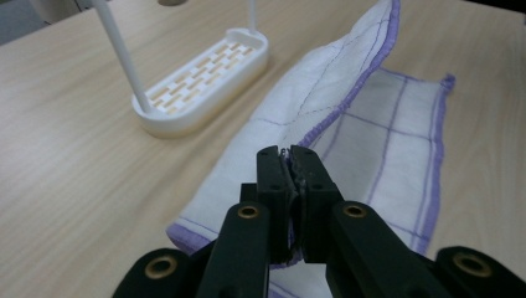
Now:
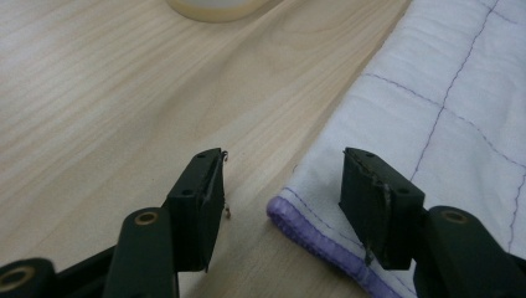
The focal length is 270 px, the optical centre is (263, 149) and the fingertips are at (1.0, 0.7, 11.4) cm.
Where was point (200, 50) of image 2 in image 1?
[165, 159]
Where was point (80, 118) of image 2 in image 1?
[87, 218]
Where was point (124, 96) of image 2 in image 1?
[116, 199]
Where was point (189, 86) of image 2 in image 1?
[157, 186]
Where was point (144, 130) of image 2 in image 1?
[129, 221]
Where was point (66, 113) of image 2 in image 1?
[78, 216]
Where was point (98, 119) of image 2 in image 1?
[99, 217]
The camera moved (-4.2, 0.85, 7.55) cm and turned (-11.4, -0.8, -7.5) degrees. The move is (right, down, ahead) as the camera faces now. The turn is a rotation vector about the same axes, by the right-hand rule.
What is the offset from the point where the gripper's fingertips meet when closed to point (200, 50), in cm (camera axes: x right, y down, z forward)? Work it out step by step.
In image 1: (165, 159)
Lens distortion: small
Corrected for the turn = (165, 159) rotated by (11.4, 0.8, 7.5) degrees = (171, 92)
Shift in y = 92 − 50 = 42 px
Pixels from centre = 92 − 149 = -57 px
Depth = (focal length × move down − pixels from centre × move ahead) / shift = (270 × 0.85 − (-57) × 7.55) / 42 = (229.5 − (-430.35)) / 42 = 659.85 / 42 = 15.7 cm
Right of the camera = (x − centre x) × depth / focal length = (200 − 263) × 15.7 / 270 = -3.7 cm
Down from the camera = (y − centre y) × depth / focal length = (50 − 149) × 15.7 / 270 = -5.8 cm
Offset = (right, down, depth) − fingertips = (-3.7, -5.8, 15.7) − (1.0, 0.7, 11.4) = (-4.7, -6.5, 4.3) cm
Would closing now pinch that exact spot? no
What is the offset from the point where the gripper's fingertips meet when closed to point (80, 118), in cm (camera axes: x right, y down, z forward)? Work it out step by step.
In image 1: (87, 218)
Lens distortion: small
Corrected for the turn = (87, 218) rotated by (11.4, 0.8, 7.5) degrees = (92, 140)
Shift in y = 140 − 118 = 22 px
Pixels from centre = 140 − 149 = -9 px
Depth = (focal length × move down − pixels from centre × move ahead) / shift = (270 × 0.85 − (-9) × 7.55) / 22 = (229.5 − (-67.95)) / 22 = 297.45 / 22 = 13.5 cm
Right of the camera ≈ -9.3 cm
Down from the camera ≈ -1.5 cm
Offset = (right, down, depth) − fingertips = (-9.3, -1.5, 13.5) − (1.0, 0.7, 11.4) = (-10.3, -2.2, 2.1) cm
Would closing now pinch that exact spot? no
